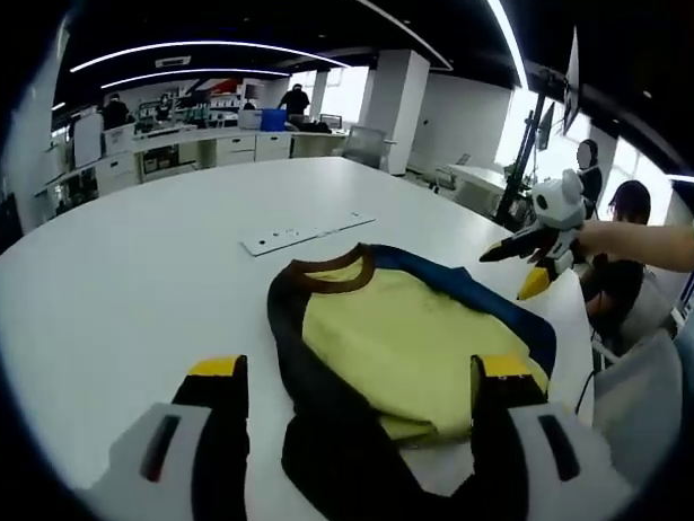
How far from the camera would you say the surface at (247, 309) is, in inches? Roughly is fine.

About 10 inches

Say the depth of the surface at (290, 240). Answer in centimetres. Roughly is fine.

About 40 centimetres

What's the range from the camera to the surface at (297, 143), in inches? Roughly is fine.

About 95 inches

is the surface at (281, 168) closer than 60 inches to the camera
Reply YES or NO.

YES

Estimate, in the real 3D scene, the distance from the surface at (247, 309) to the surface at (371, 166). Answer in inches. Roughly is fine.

About 106 inches

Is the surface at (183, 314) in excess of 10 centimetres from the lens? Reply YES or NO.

YES

